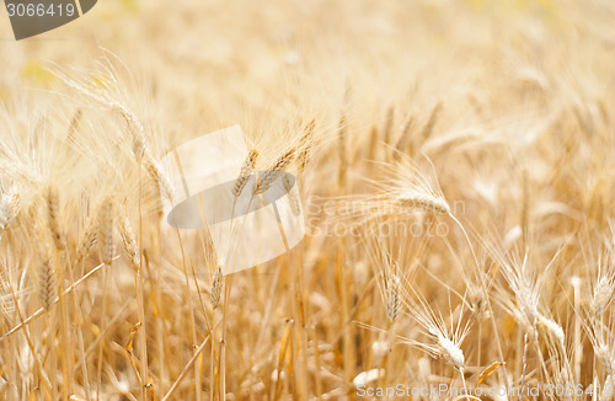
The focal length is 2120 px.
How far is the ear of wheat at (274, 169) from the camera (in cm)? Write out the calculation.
Edge pixels: (294, 147), (254, 193)
Real size ≈ 5.9 cm
Apparent size = sqrt((294 - 254)^2 + (193 - 147)^2) = 61 px
Distance from the camera = focal length * real size / apparent size = 2120 * 5.9 / 61 = 205.0 cm
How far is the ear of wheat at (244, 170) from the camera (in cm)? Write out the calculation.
Edge pixels: (256, 150), (234, 196)
Real size ≈ 4.8 cm
Apparent size = sqrt((256 - 234)^2 + (196 - 150)^2) = 51 px
Distance from the camera = focal length * real size / apparent size = 2120 * 4.8 / 51 = 199.5 cm
